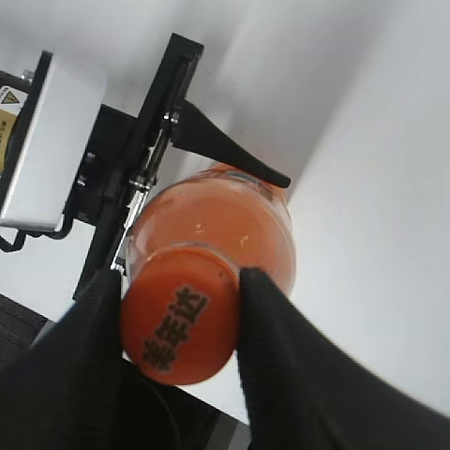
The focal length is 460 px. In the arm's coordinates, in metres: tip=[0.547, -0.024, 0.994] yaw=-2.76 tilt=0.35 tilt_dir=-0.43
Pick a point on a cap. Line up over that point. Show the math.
Cap: pixel (176, 327)
Going straight down, the gripper lands at: (182, 305)
Offset right in the image ≈ 0.003 m
Offset up in the image ≈ 0.002 m
Image right, in the arm's axes = (cos(yaw), sin(yaw)) = (cos(-2.76), sin(-2.76)) = (-0.928, -0.372)
Image up, in the arm's axes = (-sin(yaw), cos(yaw)) = (0.372, -0.928)
Move = offset right · image right + offset up · image up = 0.003 · (-0.928, -0.372) + 0.002 · (0.372, -0.928) = (-0.002, -0.003) m
Target = tip + move = (0.547, -0.024) + (-0.002, -0.003) = (0.545, -0.027) m
Distance to move = √((-0.002)² + (-0.003)²) = 0.004 m
Lined up to begin with (within 0.02 m)? 0.004 < 0.02, so yes
